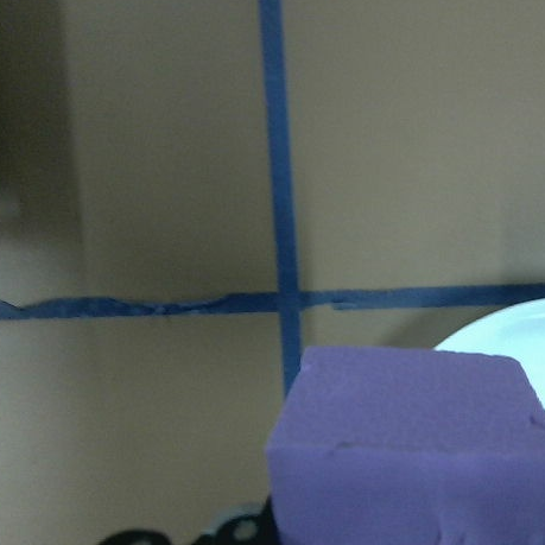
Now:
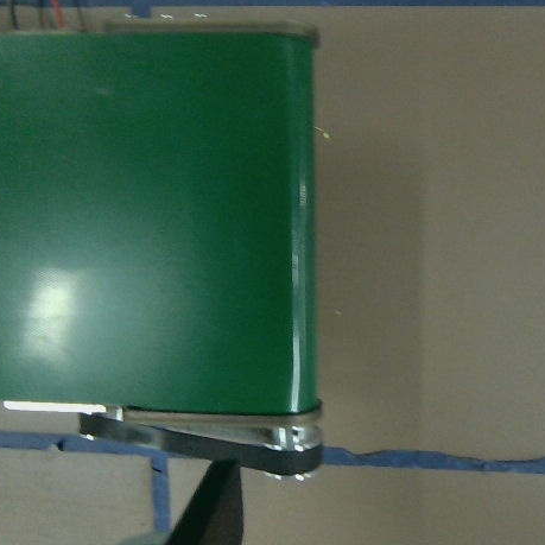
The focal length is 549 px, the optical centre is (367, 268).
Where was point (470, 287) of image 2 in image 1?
[118, 98]
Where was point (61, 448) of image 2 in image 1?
out of view
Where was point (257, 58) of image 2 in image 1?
out of view
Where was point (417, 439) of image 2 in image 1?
[83, 284]
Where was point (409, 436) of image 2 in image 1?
[73, 281]
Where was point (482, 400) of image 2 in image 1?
[150, 233]
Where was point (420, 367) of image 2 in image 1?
[75, 198]
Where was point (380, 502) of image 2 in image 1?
[53, 361]
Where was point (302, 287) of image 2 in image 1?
out of view
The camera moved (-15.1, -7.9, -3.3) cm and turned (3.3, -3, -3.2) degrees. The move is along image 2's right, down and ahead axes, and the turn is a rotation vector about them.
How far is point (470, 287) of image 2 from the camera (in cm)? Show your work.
Same point in image 1: (118, 98)
Lens distortion: small
With the camera's turn undone = (118, 98) rotated by (-3.3, 3, 3.2) degrees = (164, 123)
Parallax in x = 164 − 470 = -306 px
Pixels from centre = 164 − 367 = -203 px
Depth = (focal length × move right − pixels from centre × move ahead) / parallax = (549 × (-15.1) − (-203) × (-3.3)) / (-306) = (-8289.9 − 669.9) / (-306) = -8959.8 / (-306) = 29.3 cm
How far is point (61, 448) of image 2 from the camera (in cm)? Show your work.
Same point in image 1: out of view, so can't triangulate
Depth by eye ≈ 31.8 cm
